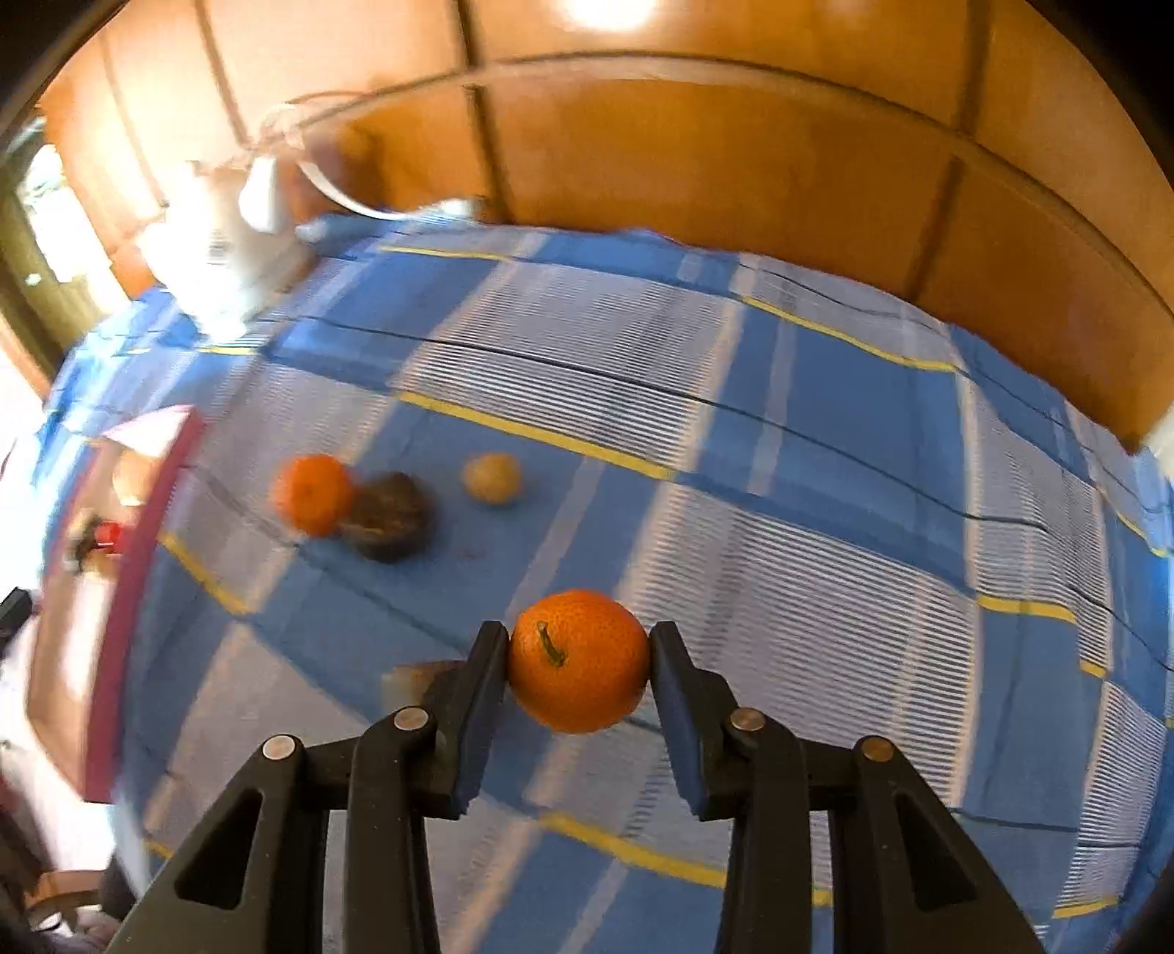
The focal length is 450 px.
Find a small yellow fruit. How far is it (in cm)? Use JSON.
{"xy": [491, 478], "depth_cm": 20.1}
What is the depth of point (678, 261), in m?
0.30
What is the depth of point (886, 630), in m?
0.16
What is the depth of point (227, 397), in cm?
26.1
